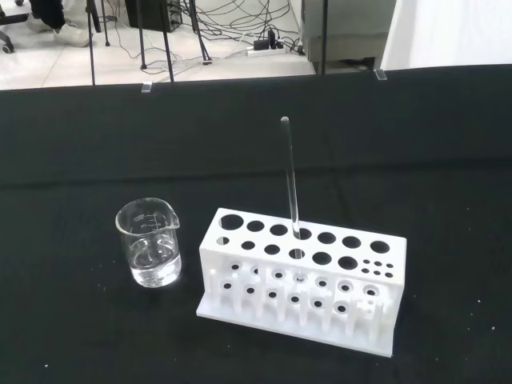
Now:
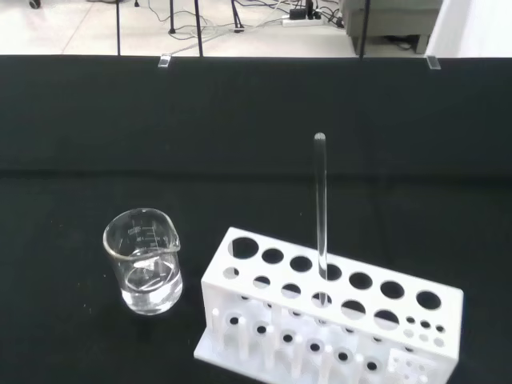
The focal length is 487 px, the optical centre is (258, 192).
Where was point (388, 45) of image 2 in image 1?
[347, 68]
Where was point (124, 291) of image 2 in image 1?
[133, 269]
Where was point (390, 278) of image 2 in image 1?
[350, 234]
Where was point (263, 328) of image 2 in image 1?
[252, 289]
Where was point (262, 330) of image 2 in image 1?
[251, 290]
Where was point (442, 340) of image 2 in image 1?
[391, 273]
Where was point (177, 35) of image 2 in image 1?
[148, 70]
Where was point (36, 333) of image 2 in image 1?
[60, 309]
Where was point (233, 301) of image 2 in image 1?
[225, 270]
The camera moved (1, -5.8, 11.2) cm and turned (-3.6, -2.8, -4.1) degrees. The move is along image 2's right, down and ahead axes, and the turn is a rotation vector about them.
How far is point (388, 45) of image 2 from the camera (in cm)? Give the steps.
Match in image 1: (347, 68)
Lens distortion: small
With the camera's turn undone = (347, 68) rotated by (3.6, 2.8, 4.1) degrees = (384, 41)
Parallax in x = 384 - 388 = -4 px, too small to triangulate
Depth ~ 246.8 cm
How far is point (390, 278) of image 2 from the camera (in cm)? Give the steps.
Match in image 1: (350, 234)
Lens distortion: small
With the camera's turn undone = (350, 234) rotated by (3.6, 2.8, 4.1) degrees = (372, 211)
Parallax in y = 211 - 278 = -67 px
Pixels from centre = 211 - 192 = 19 px
Depth = (focal length * move down - pixels from centre * move ahead) / parallax = (487 * (-5.8) - 19 * 11.2) / (-67) = (-2824.6 - 212.8) / (-67) = -3037.4 / (-67) = 45.3 cm
